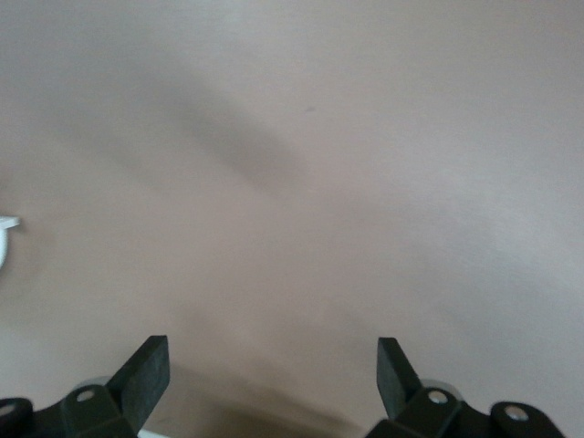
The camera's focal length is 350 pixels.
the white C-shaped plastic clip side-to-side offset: Left 27 cm.
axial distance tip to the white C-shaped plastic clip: 18 cm.
